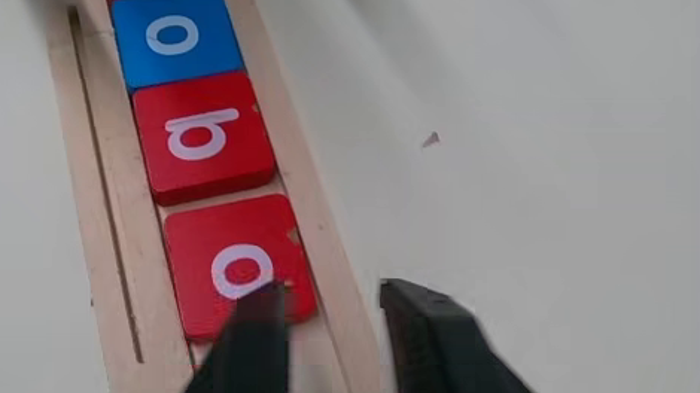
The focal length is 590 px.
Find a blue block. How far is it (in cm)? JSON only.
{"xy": [173, 33], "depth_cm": 14.6}
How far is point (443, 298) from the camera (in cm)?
9.0
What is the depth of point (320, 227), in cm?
14.0
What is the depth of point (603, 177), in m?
0.15
